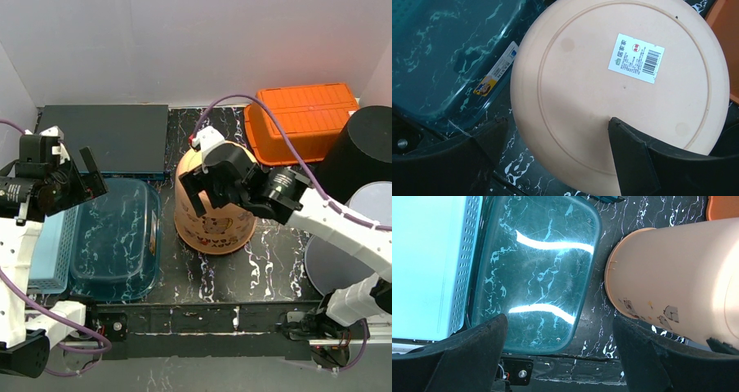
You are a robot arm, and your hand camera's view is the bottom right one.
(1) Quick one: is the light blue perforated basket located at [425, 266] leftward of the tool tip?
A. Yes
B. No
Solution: A
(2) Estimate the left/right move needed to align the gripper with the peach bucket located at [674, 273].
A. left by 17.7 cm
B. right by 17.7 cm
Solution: B
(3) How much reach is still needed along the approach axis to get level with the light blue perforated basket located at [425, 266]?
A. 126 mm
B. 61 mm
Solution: A
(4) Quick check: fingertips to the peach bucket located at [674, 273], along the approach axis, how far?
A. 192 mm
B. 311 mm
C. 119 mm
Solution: C
